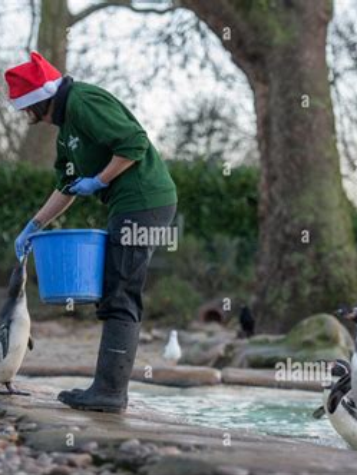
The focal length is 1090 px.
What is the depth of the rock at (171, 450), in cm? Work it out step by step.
Endpoints: (156, 451), (182, 451)
Physical size ≈ 9.6 cm
Apparent size = 182 - 156 = 26 px
Depth = focal length × physical size / apparent size = 1090 × 9.6 / 26 = 402.5 cm
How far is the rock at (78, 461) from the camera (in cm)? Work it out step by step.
Endpoints: (67, 461), (92, 461)
Physical size ≈ 9.3 cm
Apparent size = 92 - 67 = 25 px
Depth = focal length × physical size / apparent size = 1090 × 9.3 / 25 = 405.5 cm
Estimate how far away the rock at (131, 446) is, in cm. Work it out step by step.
Endpoints: (118, 445), (142, 446)
Physical size ≈ 8.9 cm
Apparent size = √((142 - 118)² + (446 - 445)²) = 24 px
Depth = focal length × physical size / apparent size = 1090 × 8.9 / 24 = 404.2 cm
